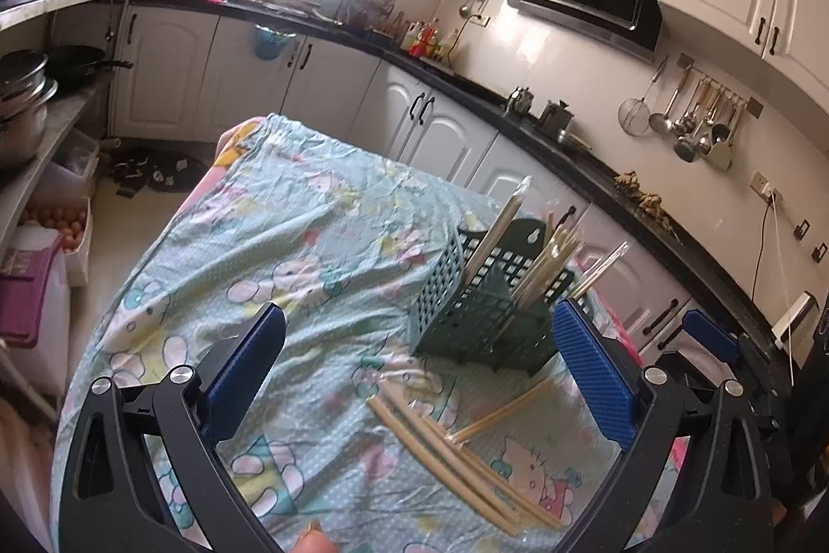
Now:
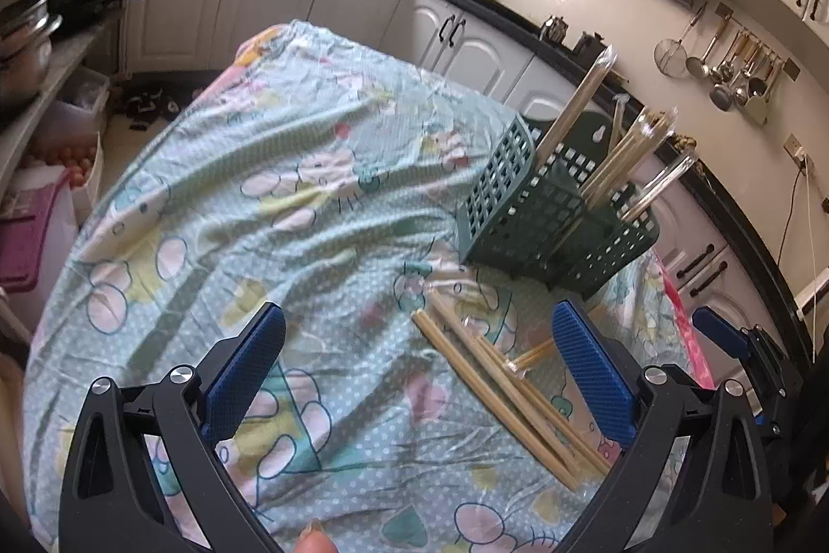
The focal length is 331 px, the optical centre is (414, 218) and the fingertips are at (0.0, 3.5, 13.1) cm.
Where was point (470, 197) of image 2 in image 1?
[420, 298]
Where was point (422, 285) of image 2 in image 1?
[375, 376]
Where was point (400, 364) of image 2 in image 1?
[356, 438]
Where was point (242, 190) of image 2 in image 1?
[228, 296]
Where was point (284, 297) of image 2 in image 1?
[266, 388]
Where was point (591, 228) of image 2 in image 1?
[524, 321]
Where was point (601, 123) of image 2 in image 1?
[535, 226]
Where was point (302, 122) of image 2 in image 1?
[275, 231]
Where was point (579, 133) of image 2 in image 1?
[513, 239]
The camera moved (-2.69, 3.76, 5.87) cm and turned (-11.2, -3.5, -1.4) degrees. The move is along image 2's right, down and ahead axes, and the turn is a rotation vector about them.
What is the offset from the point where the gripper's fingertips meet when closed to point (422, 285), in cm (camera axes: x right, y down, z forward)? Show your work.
Match in image 1: (375, 376)
Lens distortion: too large to triangulate
Depth ≈ 24.9 cm
Right of the camera = (x - centre x) · depth / focal length = (422 - 414) · 24.9 / 331 = 0.6 cm
Down from the camera = (y - centre y) · depth / focal length = (285 - 218) · 24.9 / 331 = 5.0 cm
From the fingertips = (right, down, depth) - fingertips = (0.6, 5.0, 24.9) - (0.0, 3.5, 13.1) = (0.6, 1.5, 11.8) cm
Between the fingers? no
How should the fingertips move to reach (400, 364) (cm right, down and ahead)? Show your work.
Match in image 1: (356, 438)
Lens distortion: too large to triangulate
Depth ≈ 19.2 cm
Right of the camera ≈ -0.8 cm
Down from the camera ≈ 9.2 cm
From the fingertips = (right, down, depth) - fingertips = (-0.8, 9.2, 19.2) - (0.0, 3.5, 13.1) = (-0.8, 5.7, 6.1) cm
Between the fingers? no
